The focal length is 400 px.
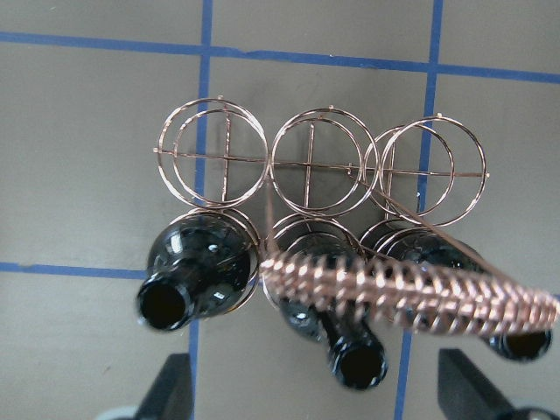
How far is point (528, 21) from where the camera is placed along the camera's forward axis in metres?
0.419

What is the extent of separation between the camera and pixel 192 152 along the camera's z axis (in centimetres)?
42.4

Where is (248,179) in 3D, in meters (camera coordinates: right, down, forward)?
(-0.039, -0.029, 0.429)

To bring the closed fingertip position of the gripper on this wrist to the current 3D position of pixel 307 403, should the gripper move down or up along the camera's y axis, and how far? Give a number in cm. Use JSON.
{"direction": "down", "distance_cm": 16.4}

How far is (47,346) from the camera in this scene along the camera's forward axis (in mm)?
443

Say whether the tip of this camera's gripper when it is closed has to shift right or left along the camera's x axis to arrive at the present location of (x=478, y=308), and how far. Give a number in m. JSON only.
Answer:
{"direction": "right", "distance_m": 0.047}

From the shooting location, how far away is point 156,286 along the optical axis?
18.1cm

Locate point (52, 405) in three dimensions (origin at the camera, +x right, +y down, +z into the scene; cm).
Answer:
(-26.1, 22.3, 45.0)

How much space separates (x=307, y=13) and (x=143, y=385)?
1.437 feet

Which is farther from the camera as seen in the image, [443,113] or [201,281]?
[443,113]

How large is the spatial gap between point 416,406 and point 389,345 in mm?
82

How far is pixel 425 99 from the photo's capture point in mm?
426

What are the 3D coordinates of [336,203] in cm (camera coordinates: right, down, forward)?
(5.5, -0.4, 43.2)

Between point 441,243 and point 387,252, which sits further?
point 387,252

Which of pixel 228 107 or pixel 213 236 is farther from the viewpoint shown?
pixel 228 107

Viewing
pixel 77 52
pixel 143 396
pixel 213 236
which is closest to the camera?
pixel 213 236

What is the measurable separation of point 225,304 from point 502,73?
1.224 feet

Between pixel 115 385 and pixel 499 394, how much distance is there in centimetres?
44.4

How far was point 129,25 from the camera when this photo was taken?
0.408m

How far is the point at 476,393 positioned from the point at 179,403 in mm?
90

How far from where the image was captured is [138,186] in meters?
0.427

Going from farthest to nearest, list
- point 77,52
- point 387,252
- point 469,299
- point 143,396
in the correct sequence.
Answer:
1. point 143,396
2. point 77,52
3. point 387,252
4. point 469,299

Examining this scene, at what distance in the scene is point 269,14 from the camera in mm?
411

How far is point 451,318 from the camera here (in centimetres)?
12.5

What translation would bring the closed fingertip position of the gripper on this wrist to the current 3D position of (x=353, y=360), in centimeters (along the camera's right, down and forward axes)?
(2.2, 1.4, 3.6)

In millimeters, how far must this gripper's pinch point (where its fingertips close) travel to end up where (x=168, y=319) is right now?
68

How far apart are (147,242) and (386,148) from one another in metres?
0.269
